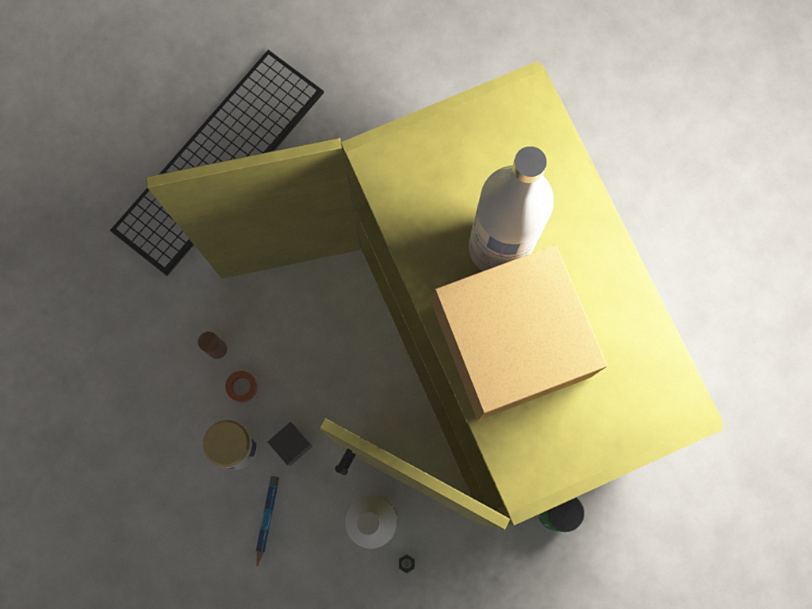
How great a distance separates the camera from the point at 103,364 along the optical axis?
1.671 meters

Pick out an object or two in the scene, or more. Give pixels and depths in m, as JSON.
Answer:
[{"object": "marker", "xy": [266, 518], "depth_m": 1.605}, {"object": "box", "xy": [517, 332], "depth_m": 1.074}]

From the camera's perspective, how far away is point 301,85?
175.6 cm

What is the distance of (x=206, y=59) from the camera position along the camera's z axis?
5.854 ft

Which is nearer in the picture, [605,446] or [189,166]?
[605,446]

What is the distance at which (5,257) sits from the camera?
5.608 ft

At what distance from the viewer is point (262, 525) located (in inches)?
63.14

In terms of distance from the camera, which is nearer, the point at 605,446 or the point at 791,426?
the point at 605,446

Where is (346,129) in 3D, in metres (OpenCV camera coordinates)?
(-0.106, -0.314, 1.757)

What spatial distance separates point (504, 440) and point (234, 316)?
69.4 centimetres

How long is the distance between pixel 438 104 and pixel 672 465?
2.547 ft

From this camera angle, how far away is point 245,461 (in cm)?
157.1

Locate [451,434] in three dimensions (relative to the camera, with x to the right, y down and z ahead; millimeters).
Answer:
(76, 217, 1633)

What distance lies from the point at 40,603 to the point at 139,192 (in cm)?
71.1

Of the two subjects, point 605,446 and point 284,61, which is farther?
point 284,61

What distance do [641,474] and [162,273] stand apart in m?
0.886

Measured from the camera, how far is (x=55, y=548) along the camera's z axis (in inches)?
63.38

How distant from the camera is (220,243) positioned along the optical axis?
59.06 inches
